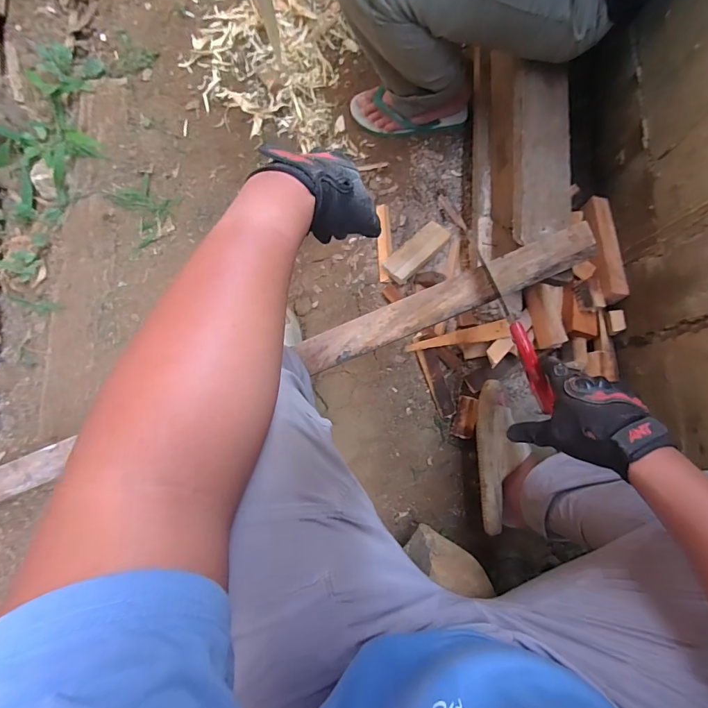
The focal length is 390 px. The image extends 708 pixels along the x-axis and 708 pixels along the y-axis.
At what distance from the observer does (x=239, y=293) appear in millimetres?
273

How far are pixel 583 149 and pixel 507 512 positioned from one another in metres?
0.840

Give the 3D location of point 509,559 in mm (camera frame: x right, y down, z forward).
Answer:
(326, 426, 771)

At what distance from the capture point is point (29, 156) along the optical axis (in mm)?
976

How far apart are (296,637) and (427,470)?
0.533 metres

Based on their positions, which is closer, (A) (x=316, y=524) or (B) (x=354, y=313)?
(A) (x=316, y=524)

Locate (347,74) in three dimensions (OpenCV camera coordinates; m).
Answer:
(-0.007, -0.647, 0.920)

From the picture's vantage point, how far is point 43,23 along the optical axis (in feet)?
3.552

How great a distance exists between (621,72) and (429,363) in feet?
2.365

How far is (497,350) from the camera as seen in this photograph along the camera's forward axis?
0.751 metres

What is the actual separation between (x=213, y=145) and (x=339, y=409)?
0.672 m

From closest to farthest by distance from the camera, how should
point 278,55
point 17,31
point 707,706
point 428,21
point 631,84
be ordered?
1. point 707,706
2. point 428,21
3. point 631,84
4. point 278,55
5. point 17,31

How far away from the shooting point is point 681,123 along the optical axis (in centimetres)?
60.2

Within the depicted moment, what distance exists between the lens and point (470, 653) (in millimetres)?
338

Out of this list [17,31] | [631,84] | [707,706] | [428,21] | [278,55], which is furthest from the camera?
[17,31]

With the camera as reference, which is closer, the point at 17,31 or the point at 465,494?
the point at 465,494

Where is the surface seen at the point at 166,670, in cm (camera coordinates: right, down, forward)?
(-7.5, 13.0, 16.9)

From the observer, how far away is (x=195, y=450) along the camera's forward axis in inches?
9.53

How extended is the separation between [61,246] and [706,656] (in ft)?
4.121

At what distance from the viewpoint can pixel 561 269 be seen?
0.616m

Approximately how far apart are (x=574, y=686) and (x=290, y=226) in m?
0.455

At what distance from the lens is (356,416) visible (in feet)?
2.742
